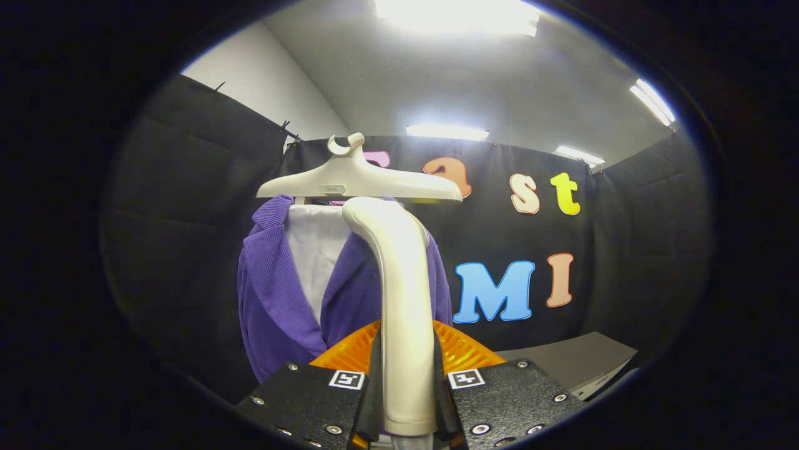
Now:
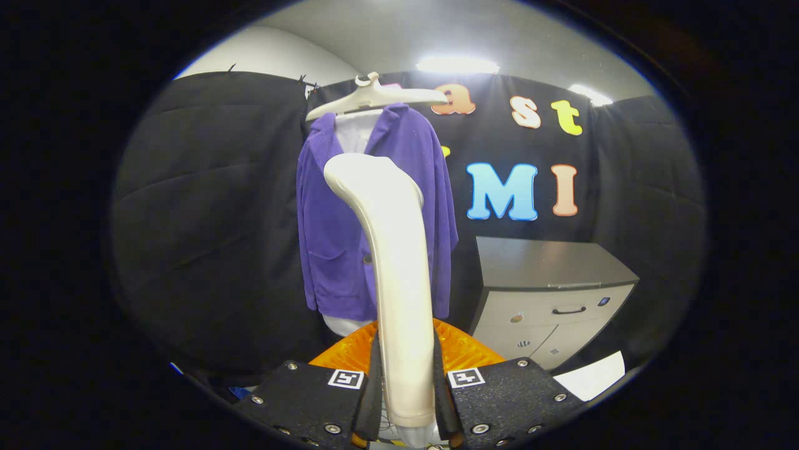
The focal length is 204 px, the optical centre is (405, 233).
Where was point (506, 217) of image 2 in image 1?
[497, 319]
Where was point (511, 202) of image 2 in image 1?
[504, 303]
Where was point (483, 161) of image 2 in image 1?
[475, 260]
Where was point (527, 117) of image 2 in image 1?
[526, 200]
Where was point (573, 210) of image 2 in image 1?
[567, 299]
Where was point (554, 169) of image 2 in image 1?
[551, 259]
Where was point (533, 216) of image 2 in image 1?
[527, 315]
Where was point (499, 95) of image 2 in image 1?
[497, 173]
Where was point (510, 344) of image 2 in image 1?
out of view
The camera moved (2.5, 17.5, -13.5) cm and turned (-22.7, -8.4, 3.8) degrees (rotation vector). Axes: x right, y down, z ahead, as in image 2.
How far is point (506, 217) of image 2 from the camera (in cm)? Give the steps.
Match in image 1: (497, 319)
Lens distortion: too large to triangulate
Estimated depth ≈ 88.2 cm
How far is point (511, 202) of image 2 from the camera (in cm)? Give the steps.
Match in image 1: (504, 303)
Lens distortion: too large to triangulate
Estimated depth ≈ 86.0 cm
